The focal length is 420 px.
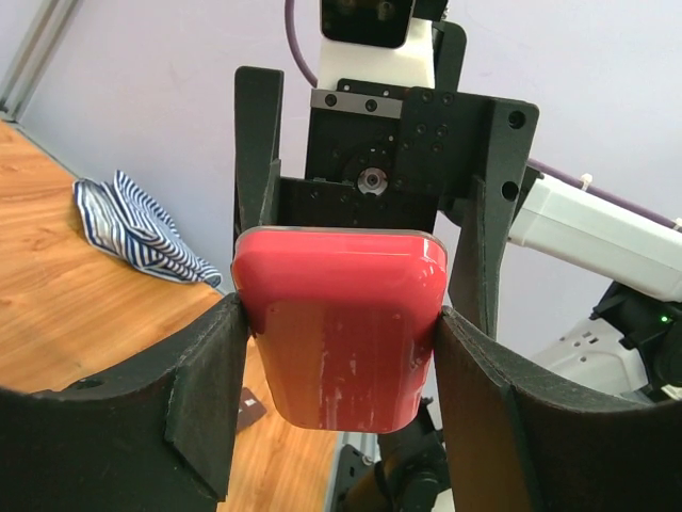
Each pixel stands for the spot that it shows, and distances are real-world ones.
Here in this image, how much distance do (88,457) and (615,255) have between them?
1.215 feet

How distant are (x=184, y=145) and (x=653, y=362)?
68.9 centimetres

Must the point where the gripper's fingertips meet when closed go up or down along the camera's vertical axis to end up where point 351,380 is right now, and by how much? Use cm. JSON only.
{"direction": "down", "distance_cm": 2.2}

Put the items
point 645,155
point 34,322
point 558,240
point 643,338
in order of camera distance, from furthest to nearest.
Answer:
point 645,155
point 34,322
point 643,338
point 558,240

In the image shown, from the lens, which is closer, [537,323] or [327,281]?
[327,281]

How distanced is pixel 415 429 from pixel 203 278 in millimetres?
379

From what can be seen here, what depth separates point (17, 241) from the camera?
443mm

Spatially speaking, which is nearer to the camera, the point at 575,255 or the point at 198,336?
the point at 198,336

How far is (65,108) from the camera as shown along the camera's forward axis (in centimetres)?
69.2

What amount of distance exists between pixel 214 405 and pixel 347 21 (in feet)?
0.58

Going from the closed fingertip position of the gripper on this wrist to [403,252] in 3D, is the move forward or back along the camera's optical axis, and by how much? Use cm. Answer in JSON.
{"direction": "back", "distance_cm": 3.3}

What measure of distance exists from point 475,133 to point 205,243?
0.61 metres

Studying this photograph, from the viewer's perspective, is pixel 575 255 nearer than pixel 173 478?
No

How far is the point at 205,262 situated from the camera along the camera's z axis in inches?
26.18

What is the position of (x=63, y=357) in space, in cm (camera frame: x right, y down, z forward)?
(-25.7, 8.9, 37.2)

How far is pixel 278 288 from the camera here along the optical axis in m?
0.12

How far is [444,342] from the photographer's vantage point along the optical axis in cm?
12.3

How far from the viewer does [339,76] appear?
8.03 inches

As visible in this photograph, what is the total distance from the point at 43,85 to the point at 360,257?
81.9 centimetres

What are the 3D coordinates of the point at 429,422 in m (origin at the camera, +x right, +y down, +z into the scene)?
(0.081, 0.160, 0.408)

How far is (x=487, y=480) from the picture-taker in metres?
0.09

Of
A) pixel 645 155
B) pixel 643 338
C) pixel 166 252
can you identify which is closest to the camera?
pixel 643 338

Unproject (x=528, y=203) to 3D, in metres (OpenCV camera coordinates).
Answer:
(0.133, -0.042, 0.305)

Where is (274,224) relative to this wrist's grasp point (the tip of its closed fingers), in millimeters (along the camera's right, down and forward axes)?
(-32, -34, 35)

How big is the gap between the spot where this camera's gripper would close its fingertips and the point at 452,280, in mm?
81

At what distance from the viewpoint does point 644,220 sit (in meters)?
0.33

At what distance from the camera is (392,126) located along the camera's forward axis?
0.675ft
